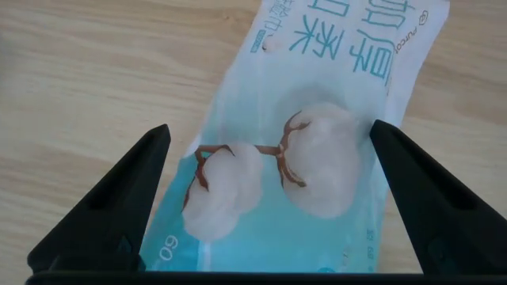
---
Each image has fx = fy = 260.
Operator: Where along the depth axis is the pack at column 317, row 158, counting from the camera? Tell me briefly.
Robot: 12cm, roughly.
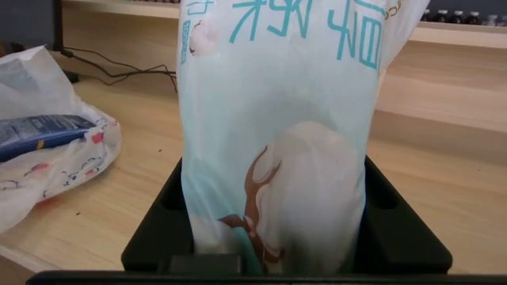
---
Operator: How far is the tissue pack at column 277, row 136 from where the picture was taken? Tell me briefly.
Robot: Maybe 7cm.
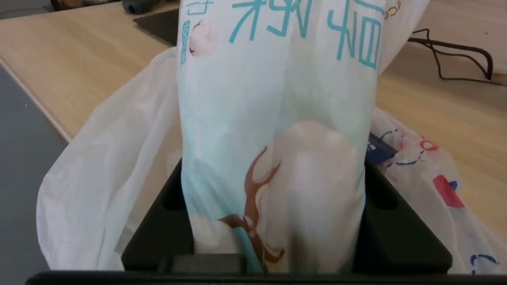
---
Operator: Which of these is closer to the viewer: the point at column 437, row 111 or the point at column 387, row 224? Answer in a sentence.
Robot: The nearer one is the point at column 387, row 224.
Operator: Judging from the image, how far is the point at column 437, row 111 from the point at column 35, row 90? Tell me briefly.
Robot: Just about 49cm.
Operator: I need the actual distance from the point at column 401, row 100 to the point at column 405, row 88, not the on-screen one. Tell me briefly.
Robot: Best guess: 3cm.
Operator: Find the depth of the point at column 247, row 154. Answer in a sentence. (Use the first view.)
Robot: It's roughly 12cm from the lens.
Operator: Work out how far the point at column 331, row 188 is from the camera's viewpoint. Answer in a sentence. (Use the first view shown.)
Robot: That's 12cm.
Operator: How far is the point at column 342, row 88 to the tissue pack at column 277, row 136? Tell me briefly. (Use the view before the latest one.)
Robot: 2cm
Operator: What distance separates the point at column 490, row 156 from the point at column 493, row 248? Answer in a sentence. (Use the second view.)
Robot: They're about 23cm apart.
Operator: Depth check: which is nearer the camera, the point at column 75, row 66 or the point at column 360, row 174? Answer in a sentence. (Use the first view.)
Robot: Pretty sure it's the point at column 360, row 174.
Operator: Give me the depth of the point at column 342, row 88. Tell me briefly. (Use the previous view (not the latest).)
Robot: Estimated at 7cm.
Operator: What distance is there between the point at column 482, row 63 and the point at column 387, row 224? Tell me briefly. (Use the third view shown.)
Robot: 47cm
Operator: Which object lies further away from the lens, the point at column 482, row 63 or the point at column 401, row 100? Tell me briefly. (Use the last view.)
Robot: The point at column 482, row 63.
